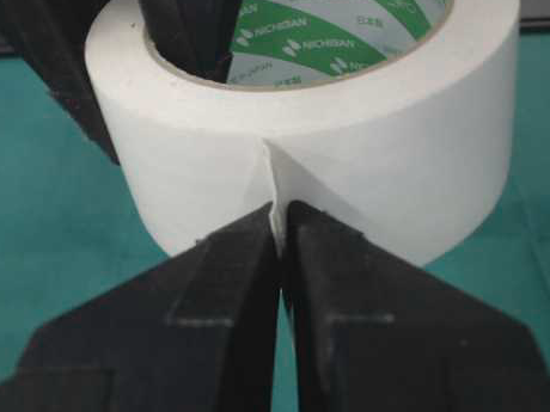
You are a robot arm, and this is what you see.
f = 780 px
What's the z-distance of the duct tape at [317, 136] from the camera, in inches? About 5.7 inches from the camera.
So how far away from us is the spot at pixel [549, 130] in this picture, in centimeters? I'd say 50.9 centimeters.
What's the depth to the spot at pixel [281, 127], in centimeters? Maybe 15.0 centimeters.
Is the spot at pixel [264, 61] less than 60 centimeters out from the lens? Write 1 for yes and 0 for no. 1
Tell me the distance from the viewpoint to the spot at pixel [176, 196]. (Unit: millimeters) Estimated at 161 millimeters.
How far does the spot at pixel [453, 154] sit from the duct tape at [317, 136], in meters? I'd say 0.028 meters.
